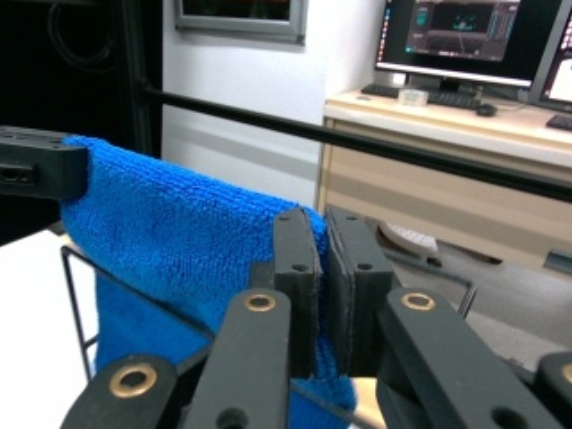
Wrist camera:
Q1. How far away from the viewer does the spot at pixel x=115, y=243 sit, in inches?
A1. about 6.5 in

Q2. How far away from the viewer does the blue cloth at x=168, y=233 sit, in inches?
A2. about 5.9 in

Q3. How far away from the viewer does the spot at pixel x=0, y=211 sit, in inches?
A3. about 58.5 in

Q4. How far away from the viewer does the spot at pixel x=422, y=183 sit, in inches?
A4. about 53.7 in

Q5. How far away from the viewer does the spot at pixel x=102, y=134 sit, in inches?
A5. about 64.6 in

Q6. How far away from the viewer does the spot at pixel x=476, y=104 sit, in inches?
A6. about 54.9 in

